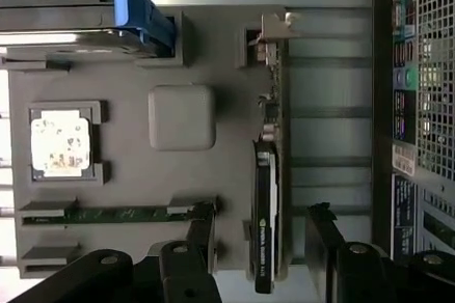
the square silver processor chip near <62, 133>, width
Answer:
44mm
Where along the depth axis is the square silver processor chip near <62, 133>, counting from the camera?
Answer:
306mm
